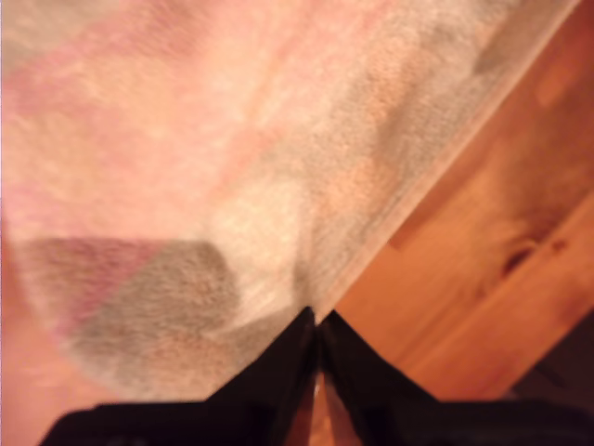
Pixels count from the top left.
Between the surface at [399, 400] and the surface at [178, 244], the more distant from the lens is the surface at [178, 244].
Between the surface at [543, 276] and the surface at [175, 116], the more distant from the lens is the surface at [543, 276].
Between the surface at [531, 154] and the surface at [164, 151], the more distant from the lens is the surface at [531, 154].
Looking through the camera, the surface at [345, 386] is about 8.9 cm away.
